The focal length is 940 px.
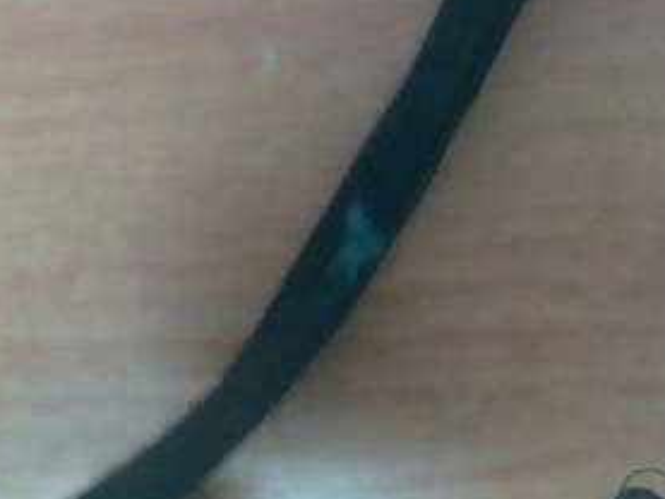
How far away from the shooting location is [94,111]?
0.123 m

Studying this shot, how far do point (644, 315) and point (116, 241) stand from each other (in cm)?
6.7

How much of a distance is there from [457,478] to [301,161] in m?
0.044

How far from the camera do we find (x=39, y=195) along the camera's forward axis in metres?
0.126

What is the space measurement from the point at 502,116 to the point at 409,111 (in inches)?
0.44

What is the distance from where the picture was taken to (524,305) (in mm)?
115

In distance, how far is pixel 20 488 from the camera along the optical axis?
130mm

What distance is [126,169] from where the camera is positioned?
12.3 cm

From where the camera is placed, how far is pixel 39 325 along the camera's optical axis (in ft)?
0.417

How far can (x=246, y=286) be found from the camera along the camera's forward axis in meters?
0.121

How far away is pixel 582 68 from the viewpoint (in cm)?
11.1

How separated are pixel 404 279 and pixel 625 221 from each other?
27 mm

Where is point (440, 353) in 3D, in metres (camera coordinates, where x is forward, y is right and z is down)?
(0.117, 0.013, 0.013)

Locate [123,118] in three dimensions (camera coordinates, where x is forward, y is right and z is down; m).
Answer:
(0.122, -0.028, -0.017)

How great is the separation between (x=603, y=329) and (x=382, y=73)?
0.041m

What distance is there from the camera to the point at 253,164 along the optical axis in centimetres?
12.0

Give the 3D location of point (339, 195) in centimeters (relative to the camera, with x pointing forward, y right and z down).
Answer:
(11.7, 0.1, -0.7)
